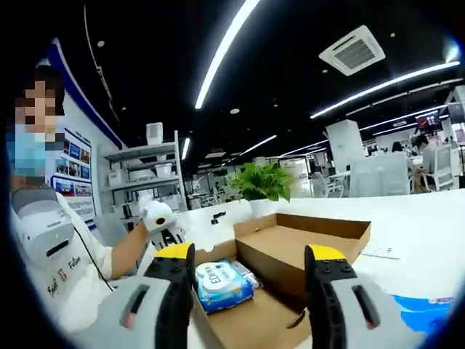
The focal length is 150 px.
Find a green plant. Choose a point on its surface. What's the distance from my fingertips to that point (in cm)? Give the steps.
Where the fingertips would meet: at (257, 240), depth ≈ 12.8 cm
Green plant: at (260, 182), depth ≈ 79.2 cm
Forward = object depth - fingertip depth = 79.2 - 12.8 = 66.4 cm
Right of the fingertips ≈ 7.0 cm
Down from the fingertips ≈ -3.4 cm
Straight-line distance = sqrt(forward^2 + right^2 + down^2) = sqrt(66.4^2 + 7.0^2 + (-3.4)^2) = 66.9 cm
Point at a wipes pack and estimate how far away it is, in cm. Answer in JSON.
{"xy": [223, 287], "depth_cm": 22.0}
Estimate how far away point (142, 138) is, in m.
3.409
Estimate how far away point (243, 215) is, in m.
1.055
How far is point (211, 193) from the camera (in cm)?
559.7
